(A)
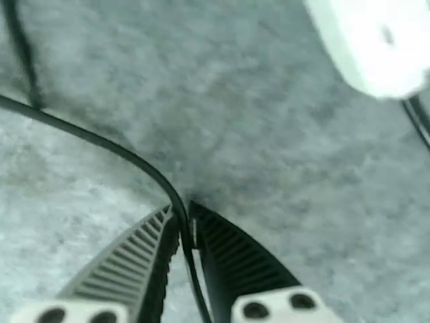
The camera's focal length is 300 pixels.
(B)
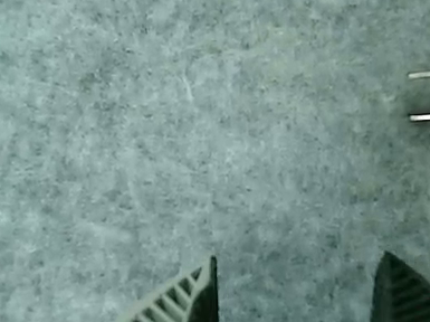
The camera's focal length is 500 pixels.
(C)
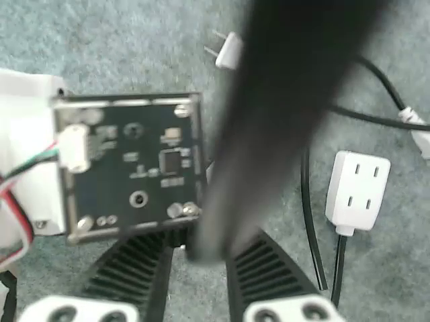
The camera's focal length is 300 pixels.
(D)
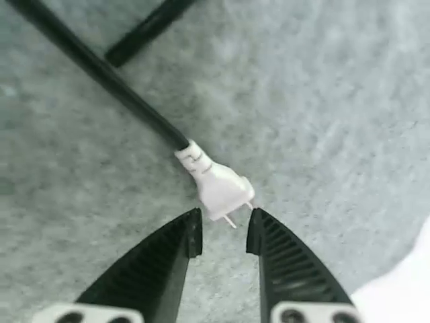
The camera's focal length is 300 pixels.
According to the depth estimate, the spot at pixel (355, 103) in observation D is 189 millimetres from the camera.
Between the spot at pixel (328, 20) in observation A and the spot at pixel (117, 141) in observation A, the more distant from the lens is the spot at pixel (117, 141) in observation A.
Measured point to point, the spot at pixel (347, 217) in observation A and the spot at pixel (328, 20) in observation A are 78 millimetres apart.
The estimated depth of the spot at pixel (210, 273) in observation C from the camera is 214 millimetres.
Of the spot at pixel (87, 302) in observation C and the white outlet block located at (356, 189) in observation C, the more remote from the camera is the white outlet block located at (356, 189) in observation C.
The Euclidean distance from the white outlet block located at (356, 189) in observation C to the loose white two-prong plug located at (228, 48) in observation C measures 125 millimetres.
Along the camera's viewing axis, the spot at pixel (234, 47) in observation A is 97 millimetres out.
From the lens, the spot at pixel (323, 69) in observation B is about 155 millimetres away.
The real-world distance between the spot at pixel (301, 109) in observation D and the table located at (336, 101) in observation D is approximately 29 millimetres.
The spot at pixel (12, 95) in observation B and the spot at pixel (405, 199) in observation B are 121 millimetres apart.
